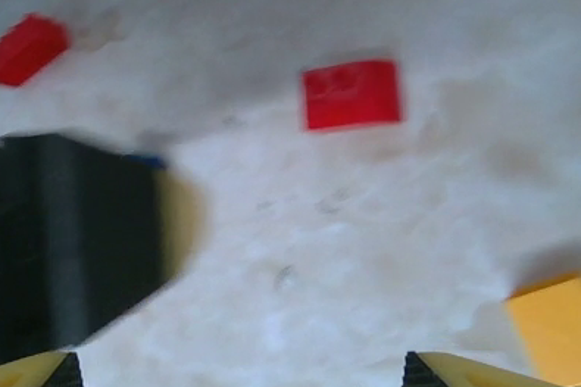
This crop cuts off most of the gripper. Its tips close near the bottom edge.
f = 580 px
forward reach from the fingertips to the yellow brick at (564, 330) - 10.5 centimeters
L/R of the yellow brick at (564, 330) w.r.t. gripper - Right
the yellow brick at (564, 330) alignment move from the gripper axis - 12.7 centimeters right, 8.5 centimeters down
